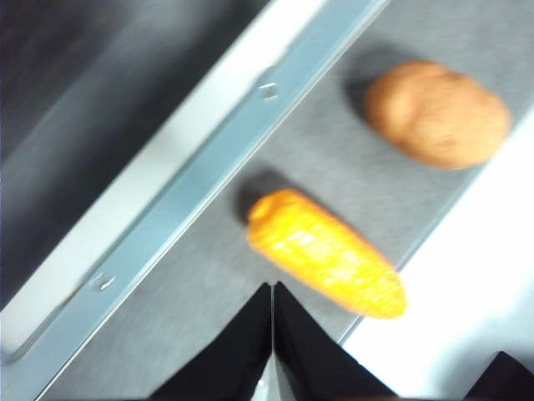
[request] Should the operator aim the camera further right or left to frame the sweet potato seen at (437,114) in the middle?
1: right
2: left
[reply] 1
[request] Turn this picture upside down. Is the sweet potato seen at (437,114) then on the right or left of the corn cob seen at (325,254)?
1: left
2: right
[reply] 1
